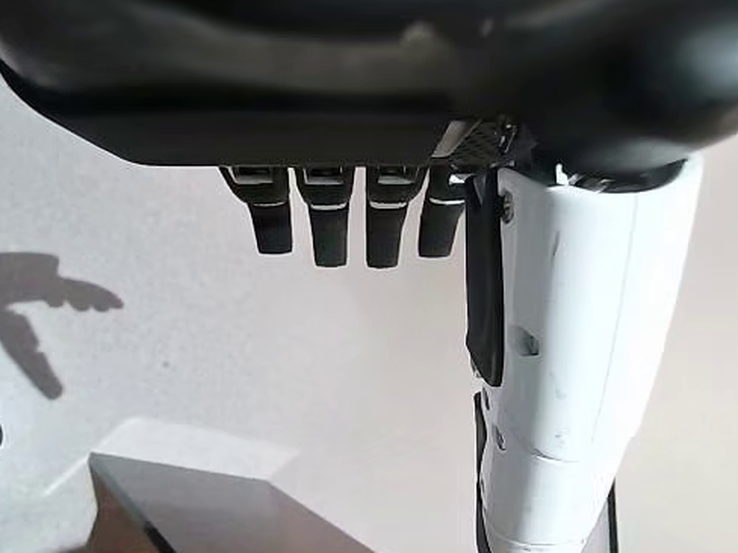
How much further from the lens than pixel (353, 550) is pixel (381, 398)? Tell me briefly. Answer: About 16.6 inches.
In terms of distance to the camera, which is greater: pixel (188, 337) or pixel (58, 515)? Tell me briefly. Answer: Looks like pixel (188, 337).
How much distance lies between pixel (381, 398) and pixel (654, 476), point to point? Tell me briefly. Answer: ~42.2 inches
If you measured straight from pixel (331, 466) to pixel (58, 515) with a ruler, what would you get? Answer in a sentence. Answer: I'd say 15.7 inches.
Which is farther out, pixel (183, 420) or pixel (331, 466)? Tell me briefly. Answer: Pixel (331, 466), I'd say.
